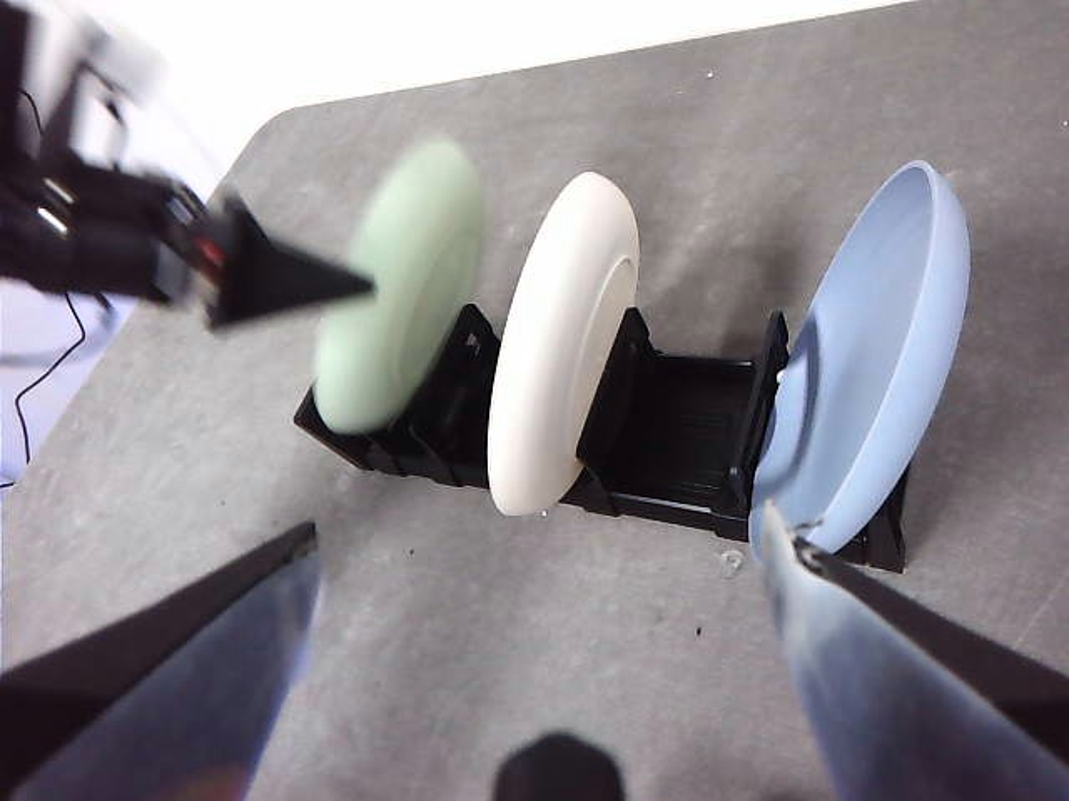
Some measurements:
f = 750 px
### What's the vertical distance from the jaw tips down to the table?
30.1 centimetres.

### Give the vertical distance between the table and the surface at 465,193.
14.7 centimetres.

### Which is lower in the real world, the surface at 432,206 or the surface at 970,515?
The surface at 970,515.

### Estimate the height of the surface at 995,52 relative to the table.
0.0 centimetres.

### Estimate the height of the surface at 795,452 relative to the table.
1.5 centimetres.

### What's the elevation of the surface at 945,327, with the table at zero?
16.4 centimetres.

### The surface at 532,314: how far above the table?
17.8 centimetres.

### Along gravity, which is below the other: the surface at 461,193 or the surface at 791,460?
The surface at 791,460.

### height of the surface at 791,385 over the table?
1.9 centimetres.

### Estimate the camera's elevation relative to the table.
41.5 centimetres.

